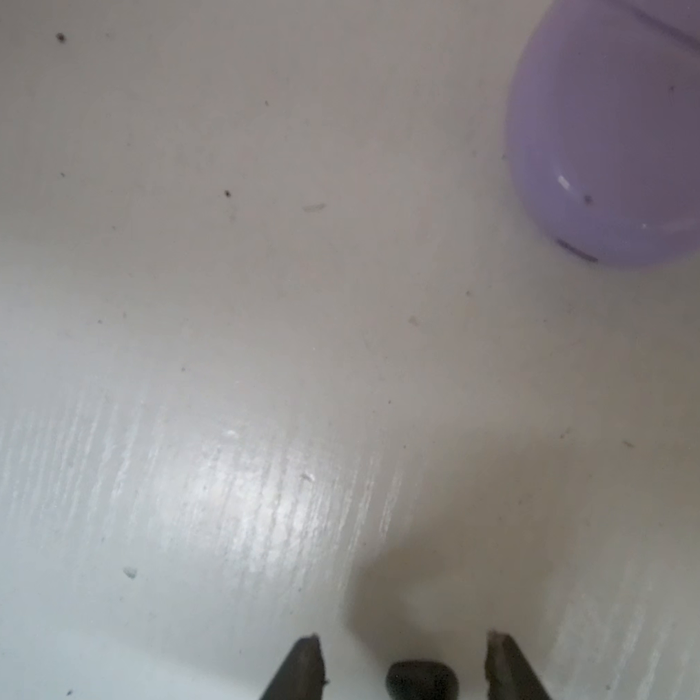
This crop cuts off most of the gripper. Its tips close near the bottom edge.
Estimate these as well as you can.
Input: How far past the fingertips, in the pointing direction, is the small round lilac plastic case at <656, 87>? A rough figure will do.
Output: about 3 centimeters
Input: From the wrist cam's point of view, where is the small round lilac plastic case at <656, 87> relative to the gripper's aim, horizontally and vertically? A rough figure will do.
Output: 4 centimeters to the right / 10 centimeters up
